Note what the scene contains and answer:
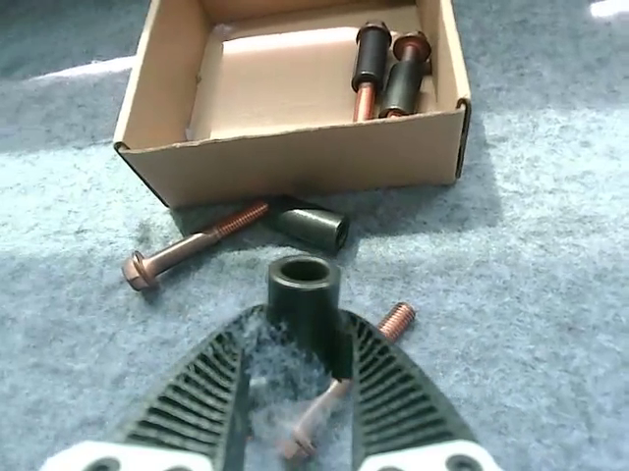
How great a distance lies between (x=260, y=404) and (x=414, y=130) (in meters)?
0.122

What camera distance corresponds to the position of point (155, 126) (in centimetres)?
22.1

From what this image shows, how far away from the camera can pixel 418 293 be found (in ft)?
0.628

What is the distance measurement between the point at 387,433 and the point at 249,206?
156mm

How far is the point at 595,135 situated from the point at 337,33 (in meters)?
0.160

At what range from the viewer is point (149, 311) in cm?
20.8

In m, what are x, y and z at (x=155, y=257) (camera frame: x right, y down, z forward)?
(-0.080, 0.010, 0.208)

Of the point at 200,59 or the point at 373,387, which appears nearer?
the point at 373,387

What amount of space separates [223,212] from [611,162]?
18.8cm

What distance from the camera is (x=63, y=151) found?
27.2cm

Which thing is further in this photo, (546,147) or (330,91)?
(330,91)

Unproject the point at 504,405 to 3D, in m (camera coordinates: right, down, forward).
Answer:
(0.066, 0.063, 0.165)

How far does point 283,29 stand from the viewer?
0.954 ft

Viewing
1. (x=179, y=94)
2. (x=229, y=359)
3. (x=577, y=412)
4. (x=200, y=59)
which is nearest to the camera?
(x=229, y=359)

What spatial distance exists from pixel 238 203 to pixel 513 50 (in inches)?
6.92

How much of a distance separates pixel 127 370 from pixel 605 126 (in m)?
0.251

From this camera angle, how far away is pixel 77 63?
12.36 inches

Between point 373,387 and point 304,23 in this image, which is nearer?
point 373,387

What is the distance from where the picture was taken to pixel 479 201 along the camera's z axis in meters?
0.208

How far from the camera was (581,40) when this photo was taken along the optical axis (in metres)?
0.246

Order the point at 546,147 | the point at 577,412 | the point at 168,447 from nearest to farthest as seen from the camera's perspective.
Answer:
the point at 168,447, the point at 577,412, the point at 546,147

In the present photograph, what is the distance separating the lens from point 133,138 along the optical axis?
20.0 cm

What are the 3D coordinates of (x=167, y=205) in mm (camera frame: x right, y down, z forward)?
(-83, -16, 232)
